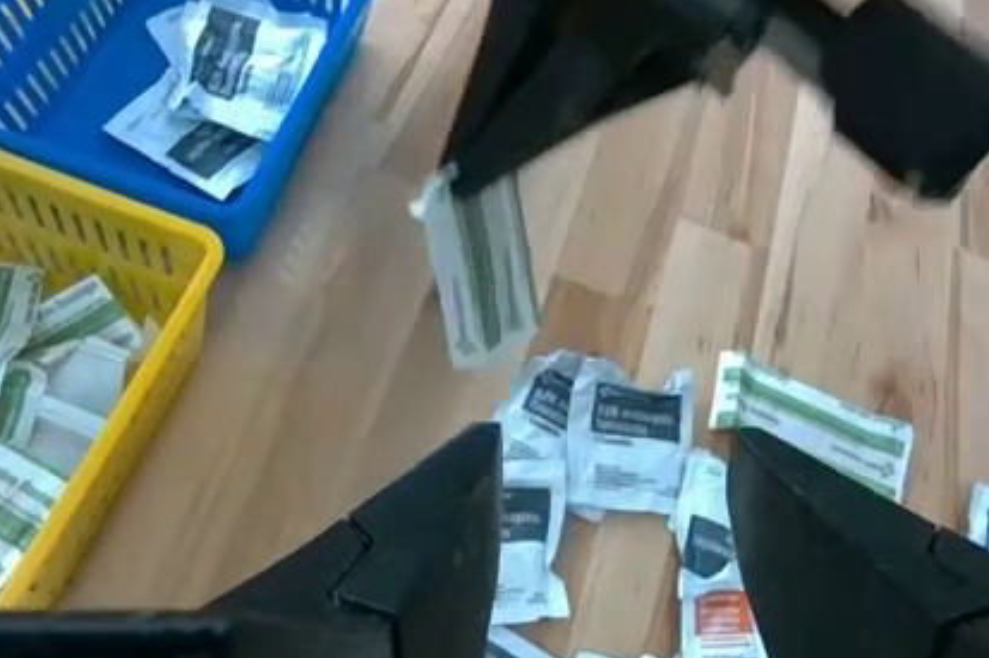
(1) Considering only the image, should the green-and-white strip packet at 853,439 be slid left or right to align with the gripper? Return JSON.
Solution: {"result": "left"}
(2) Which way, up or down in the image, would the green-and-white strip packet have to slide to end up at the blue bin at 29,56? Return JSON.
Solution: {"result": "up"}
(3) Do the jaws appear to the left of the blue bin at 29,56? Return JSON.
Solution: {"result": false}
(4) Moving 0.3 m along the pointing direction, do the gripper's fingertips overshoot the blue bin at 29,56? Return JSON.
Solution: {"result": true}
